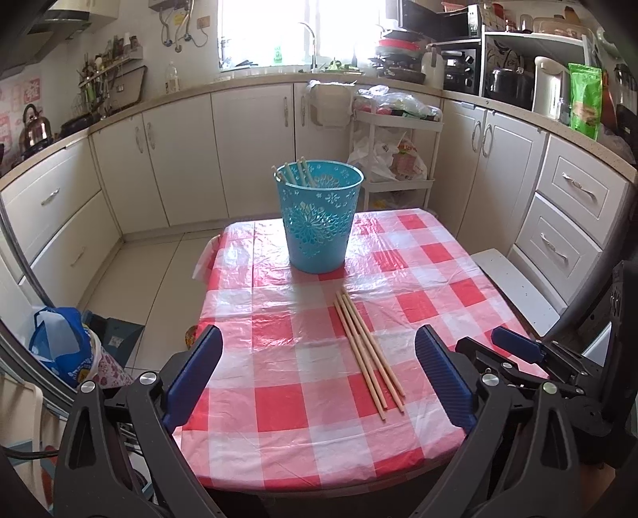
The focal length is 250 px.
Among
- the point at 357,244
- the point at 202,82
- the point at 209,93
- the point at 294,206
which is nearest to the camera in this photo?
the point at 294,206

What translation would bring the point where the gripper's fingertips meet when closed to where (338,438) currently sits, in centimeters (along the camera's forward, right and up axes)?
(7.5, 2.2, -15.2)

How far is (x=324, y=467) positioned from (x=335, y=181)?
0.414m

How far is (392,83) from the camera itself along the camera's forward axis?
0.876 metres

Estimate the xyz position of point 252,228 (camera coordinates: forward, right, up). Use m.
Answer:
(0.512, -0.139, 0.067)

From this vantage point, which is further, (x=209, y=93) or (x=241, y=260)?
(x=209, y=93)

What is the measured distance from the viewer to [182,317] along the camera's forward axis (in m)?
0.835

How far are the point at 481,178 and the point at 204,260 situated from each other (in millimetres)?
1068

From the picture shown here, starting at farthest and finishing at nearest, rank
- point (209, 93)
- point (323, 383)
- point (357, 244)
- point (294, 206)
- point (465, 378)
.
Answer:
point (209, 93) → point (357, 244) → point (294, 206) → point (323, 383) → point (465, 378)

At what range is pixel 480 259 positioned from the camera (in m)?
0.691

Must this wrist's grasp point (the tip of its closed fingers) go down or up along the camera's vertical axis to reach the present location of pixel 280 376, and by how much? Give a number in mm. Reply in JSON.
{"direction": "down", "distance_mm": 104}

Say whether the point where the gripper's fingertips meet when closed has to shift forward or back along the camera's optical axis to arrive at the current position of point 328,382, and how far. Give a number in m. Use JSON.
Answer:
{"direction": "forward", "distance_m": 0.131}

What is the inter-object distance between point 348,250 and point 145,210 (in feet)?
4.005

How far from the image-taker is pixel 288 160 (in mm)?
1095

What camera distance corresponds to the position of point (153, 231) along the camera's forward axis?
1.194 metres

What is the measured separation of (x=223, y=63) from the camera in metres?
1.109

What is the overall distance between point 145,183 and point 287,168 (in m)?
1.092

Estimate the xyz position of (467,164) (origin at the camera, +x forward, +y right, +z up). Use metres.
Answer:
(0.900, 0.676, 0.427)

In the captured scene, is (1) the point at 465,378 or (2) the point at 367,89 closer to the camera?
(1) the point at 465,378

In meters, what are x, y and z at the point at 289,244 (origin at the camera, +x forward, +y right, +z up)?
(0.400, -0.046, 0.024)

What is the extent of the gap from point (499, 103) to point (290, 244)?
0.951 meters

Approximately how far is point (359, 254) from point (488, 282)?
10.20 inches

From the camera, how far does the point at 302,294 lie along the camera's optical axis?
0.376 metres

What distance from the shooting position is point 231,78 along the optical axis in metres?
1.157

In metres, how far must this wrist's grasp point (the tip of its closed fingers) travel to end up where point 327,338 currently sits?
0.196

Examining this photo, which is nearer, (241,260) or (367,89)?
(241,260)

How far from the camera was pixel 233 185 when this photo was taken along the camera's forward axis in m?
1.131
